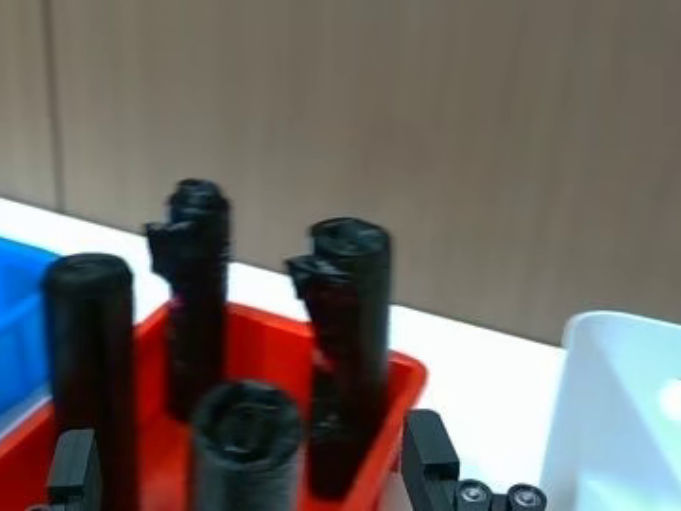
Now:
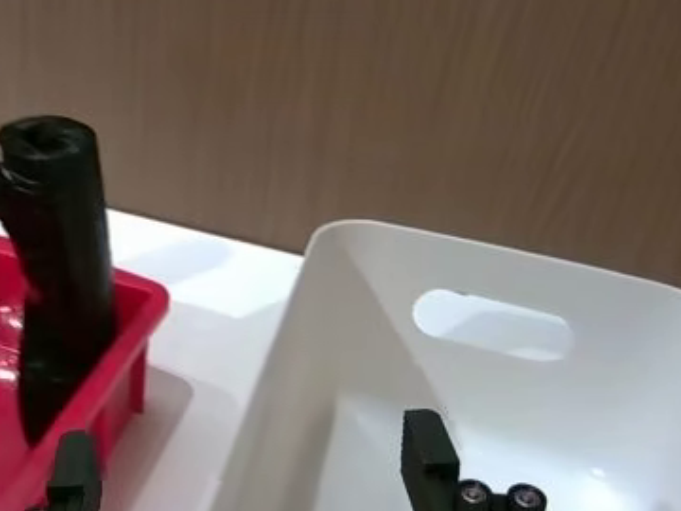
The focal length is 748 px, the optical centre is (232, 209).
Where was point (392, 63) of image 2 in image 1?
[617, 166]
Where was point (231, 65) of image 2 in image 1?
[460, 166]
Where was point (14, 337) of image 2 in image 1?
hidden
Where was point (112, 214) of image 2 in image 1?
hidden
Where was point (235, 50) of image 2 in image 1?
[464, 153]
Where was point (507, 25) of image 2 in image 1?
out of view
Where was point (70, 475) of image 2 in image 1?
on the gripper
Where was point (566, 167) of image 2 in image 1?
out of view
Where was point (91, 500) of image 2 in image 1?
on the gripper
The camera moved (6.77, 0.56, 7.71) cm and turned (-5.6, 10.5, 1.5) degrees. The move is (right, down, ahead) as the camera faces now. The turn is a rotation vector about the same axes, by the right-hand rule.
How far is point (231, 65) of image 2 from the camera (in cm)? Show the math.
Same point in image 1: (460, 166)
Lens distortion: small
With the camera's turn undone = (460, 166) rotated by (5.6, -10.5, -1.5) degrees = (316, 91)
Shift in x = 316 - 231 = 85 px
Pixels from centre = 316 - 232 = 84 px
Depth = (focal length × move right - pixels from centre × move ahead) / shift = (748 × 6.77 - 84 × 7.71) / 85 = (5063.96 - 647.64) / 85 = 4416.32 / 85 = 52.0 cm
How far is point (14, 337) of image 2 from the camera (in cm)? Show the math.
Same point in image 1: hidden, so can't triangulate
Estimated depth ≈ 42.8 cm
